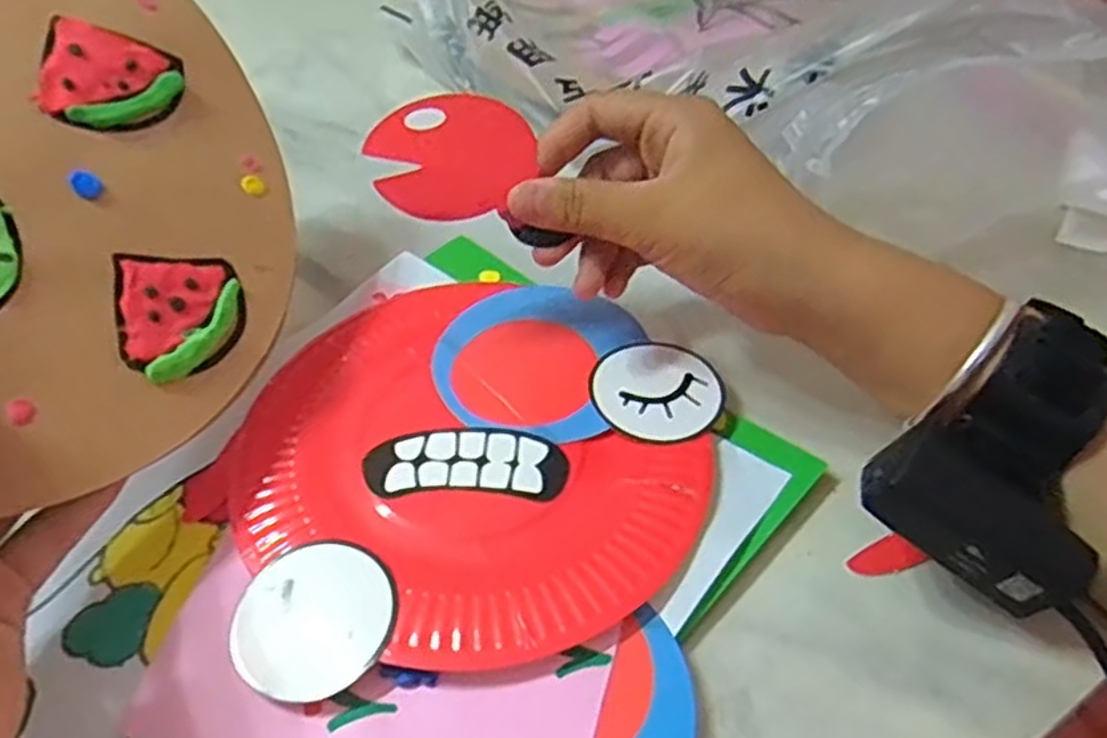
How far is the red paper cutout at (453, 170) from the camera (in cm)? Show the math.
Edge pixels: (377, 192), (571, 236)
Real span ≈ 7.7 cm
Apparent span = √((571 − 377)² + (236 − 192)²) = 199 px
Focal length ≈ 850 px
Distance from the camera = focal length × real span / apparent span = 850 × 7.7 / 199 = 32.9 cm
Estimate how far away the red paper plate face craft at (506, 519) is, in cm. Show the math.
Edge pixels: (227, 491), (714, 491)
Real span ≈ 18.9 cm
Apparent span = 714 − 227 = 487 px
Distance from the camera = focal length × real span / apparent span = 850 × 18.9 / 487 = 33.0 cm
